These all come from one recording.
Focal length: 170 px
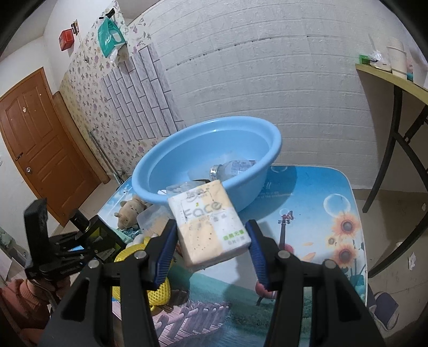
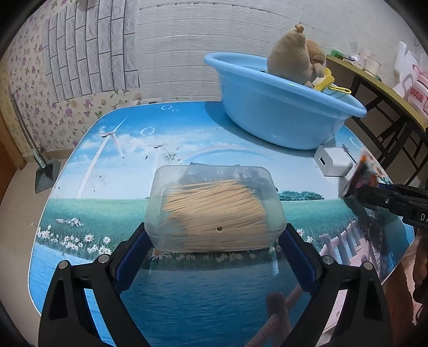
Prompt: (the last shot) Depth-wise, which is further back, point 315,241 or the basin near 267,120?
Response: The basin near 267,120

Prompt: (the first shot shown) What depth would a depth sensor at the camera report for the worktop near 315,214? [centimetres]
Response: 21 cm

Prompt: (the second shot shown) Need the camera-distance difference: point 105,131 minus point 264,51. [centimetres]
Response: -32 cm

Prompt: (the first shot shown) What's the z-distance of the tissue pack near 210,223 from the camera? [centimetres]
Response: 11 cm

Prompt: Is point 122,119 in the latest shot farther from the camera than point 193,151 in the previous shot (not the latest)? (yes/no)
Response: No

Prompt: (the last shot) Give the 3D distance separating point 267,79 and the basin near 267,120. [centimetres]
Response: 6 cm

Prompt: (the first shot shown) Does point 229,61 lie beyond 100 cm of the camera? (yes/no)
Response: No

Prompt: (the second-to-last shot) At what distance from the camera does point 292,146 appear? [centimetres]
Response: 72 cm

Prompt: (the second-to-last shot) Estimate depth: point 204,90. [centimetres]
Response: 71 cm

